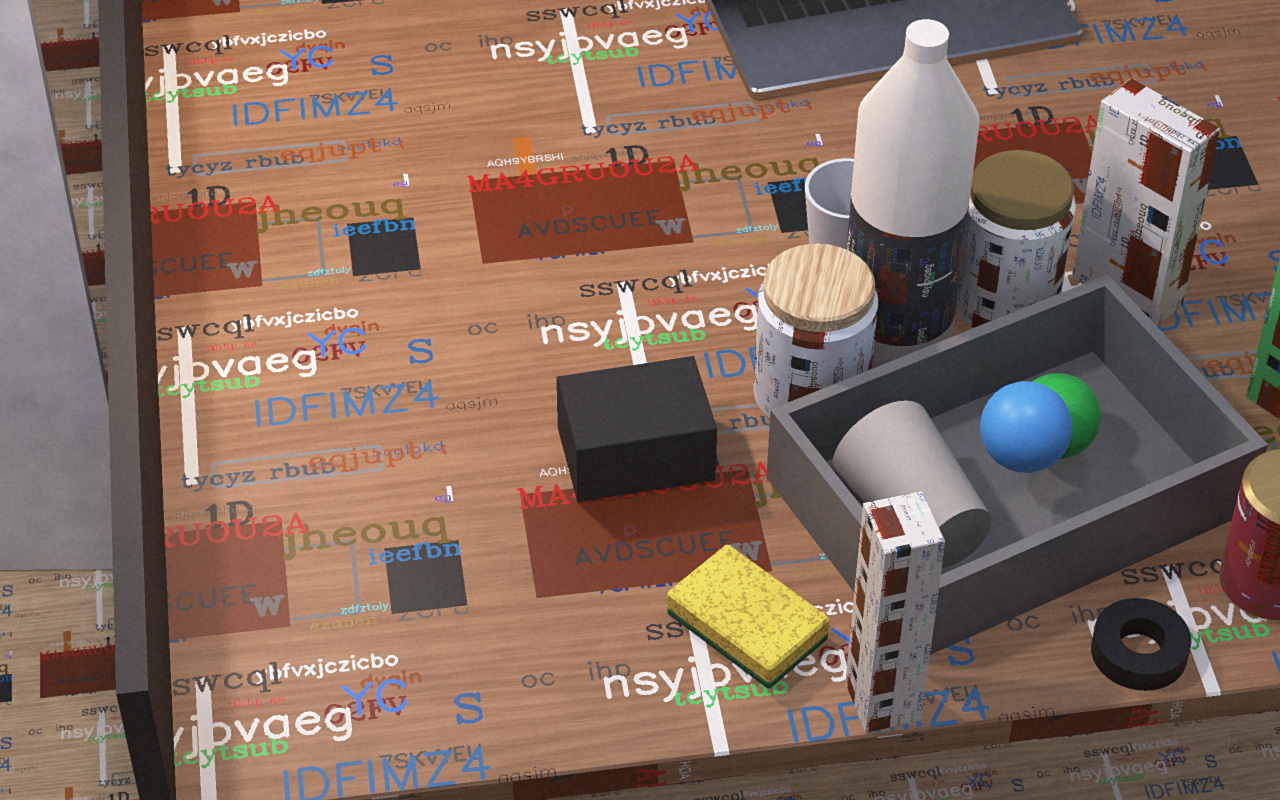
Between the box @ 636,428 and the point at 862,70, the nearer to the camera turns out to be the box @ 636,428.
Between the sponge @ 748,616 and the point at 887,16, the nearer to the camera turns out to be the sponge @ 748,616.
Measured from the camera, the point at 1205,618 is 1.96 m away.
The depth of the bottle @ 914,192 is 1.98 m.
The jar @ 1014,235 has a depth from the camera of 2.07 m.
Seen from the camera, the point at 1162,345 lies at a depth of 2.05 m.
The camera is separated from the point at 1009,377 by 2.11 m.
